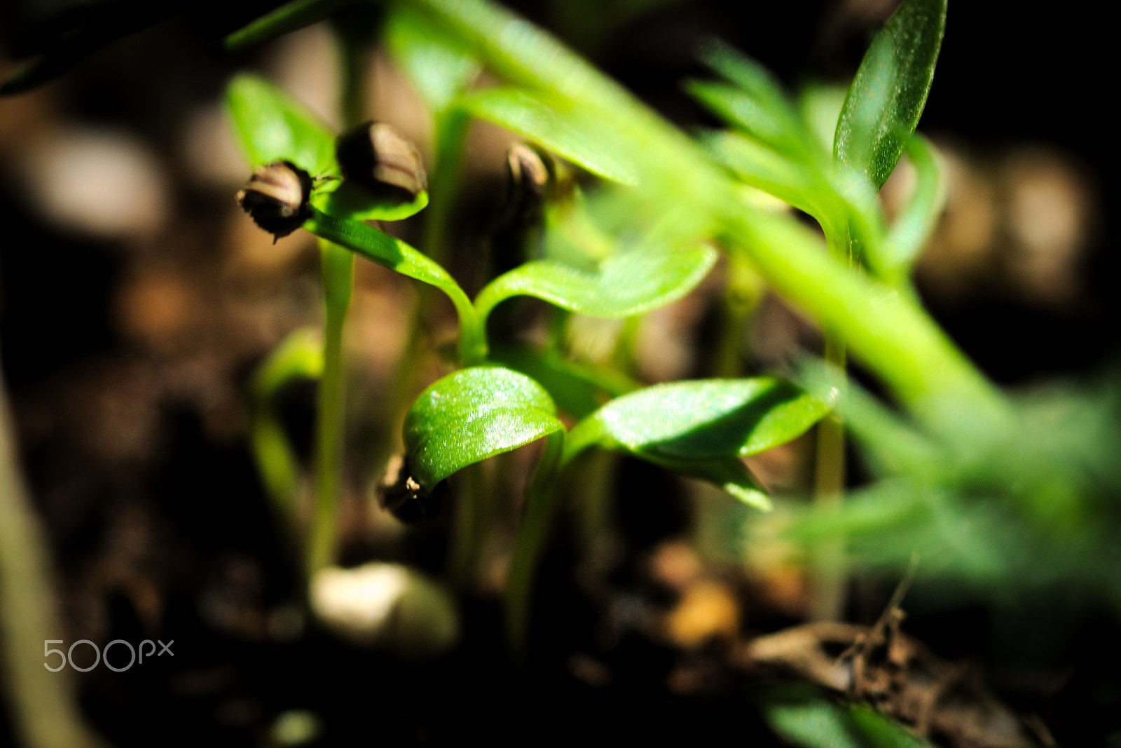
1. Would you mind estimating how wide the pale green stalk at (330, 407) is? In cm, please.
0.1 cm.
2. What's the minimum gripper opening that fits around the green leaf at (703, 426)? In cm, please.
0.4 cm.
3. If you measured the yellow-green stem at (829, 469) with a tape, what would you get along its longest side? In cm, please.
2.0 cm.
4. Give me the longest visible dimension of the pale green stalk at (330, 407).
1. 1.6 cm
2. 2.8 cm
1
